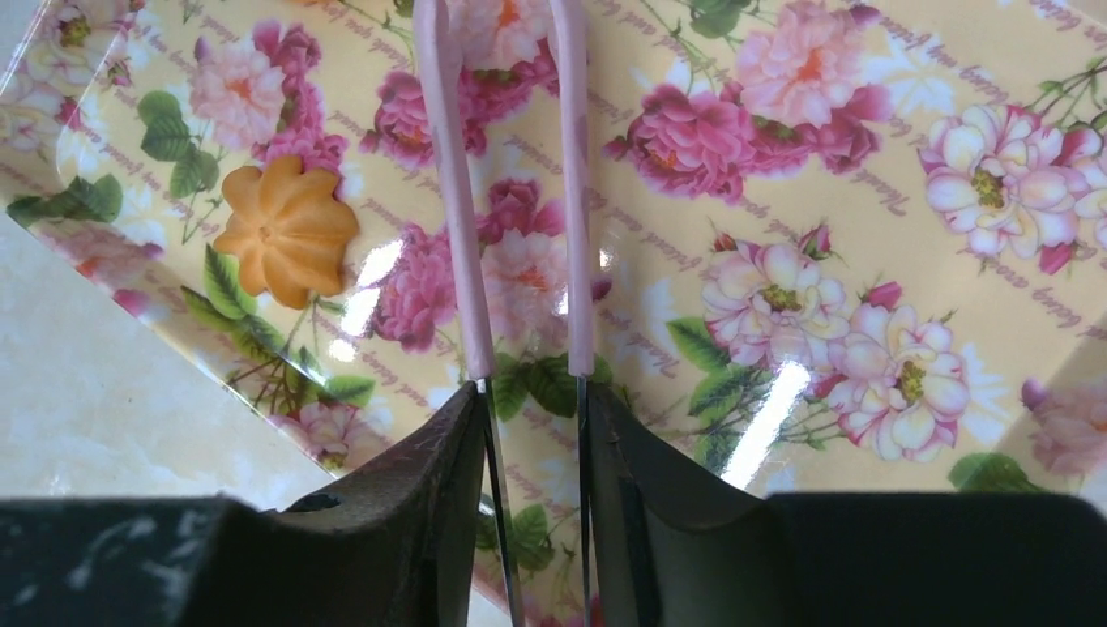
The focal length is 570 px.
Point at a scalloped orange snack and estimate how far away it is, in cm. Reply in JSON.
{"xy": [290, 231], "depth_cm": 16.2}
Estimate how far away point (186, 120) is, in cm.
17.4
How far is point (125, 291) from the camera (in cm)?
16.5
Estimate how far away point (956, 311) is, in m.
0.140
